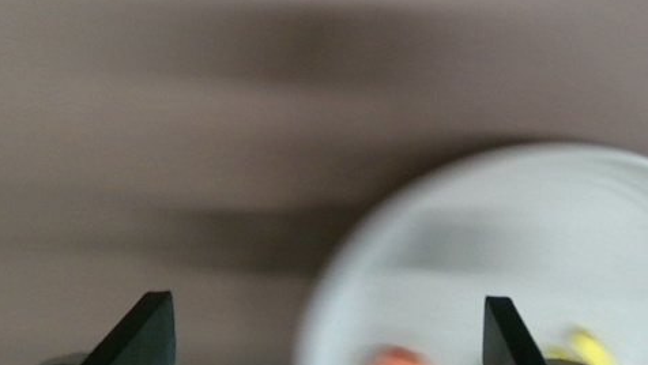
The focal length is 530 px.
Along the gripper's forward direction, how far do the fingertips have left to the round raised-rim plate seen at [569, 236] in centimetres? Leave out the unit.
6.2
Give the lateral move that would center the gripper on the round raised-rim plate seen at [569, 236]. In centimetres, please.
right: 9.8
